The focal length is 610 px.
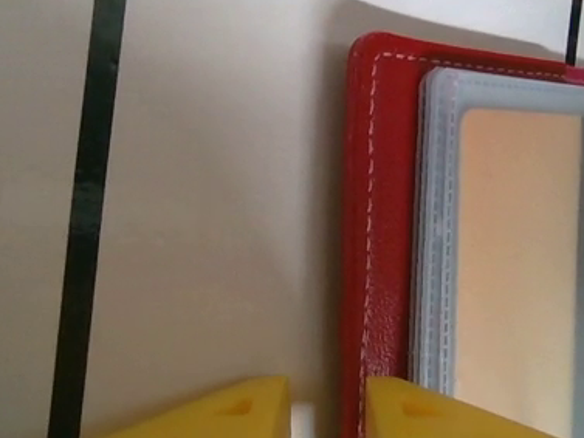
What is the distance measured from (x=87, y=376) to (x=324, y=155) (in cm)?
4.6

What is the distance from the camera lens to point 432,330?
0.099 m

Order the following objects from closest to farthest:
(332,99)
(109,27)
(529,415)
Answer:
(109,27) < (332,99) < (529,415)

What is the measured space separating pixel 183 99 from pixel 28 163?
21 mm

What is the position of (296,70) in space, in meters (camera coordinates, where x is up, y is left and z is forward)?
(0.022, -0.001, 0.092)

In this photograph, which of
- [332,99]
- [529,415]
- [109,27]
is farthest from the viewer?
[529,415]

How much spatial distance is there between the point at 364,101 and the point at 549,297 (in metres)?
0.057

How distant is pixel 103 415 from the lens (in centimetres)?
8.2

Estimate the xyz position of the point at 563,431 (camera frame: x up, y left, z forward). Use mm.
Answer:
(-43, -55, 124)

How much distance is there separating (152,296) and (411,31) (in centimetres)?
6.1

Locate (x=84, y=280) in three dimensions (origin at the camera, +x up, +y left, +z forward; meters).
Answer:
(-0.008, 0.026, 0.078)

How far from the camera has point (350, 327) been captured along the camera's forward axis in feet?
0.311

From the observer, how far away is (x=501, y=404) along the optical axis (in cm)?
11.1

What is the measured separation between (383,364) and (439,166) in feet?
0.106

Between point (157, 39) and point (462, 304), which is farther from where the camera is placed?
point (462, 304)

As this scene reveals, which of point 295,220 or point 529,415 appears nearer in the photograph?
point 295,220

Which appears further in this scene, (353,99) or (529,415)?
(529,415)

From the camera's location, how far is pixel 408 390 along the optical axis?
85 millimetres

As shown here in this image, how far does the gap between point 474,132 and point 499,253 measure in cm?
2.2

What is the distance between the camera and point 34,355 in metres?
0.076

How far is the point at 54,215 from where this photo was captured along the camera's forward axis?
0.075 m

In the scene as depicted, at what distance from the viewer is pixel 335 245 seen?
0.327 ft

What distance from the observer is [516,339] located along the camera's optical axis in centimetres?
11.2
